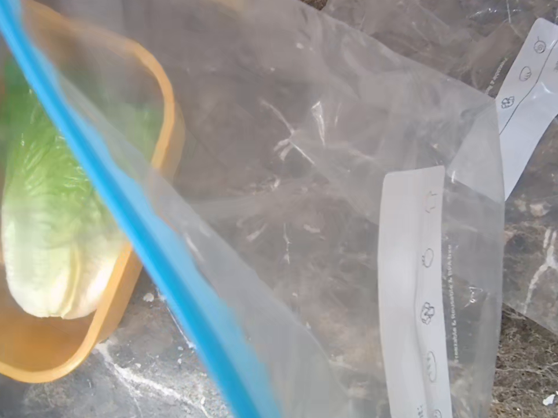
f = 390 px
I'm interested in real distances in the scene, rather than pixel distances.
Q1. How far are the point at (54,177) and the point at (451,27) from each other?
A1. Approximately 33.7 cm.

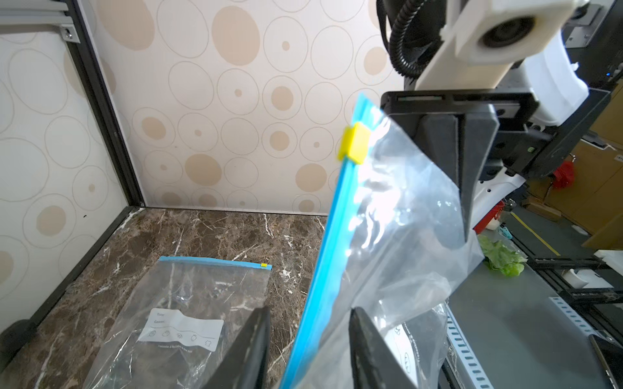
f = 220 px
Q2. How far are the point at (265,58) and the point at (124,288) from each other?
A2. Approximately 57.3 cm.

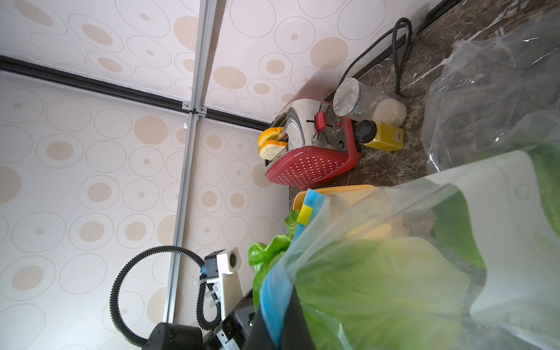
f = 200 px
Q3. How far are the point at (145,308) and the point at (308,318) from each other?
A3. Approximately 75.0 cm.

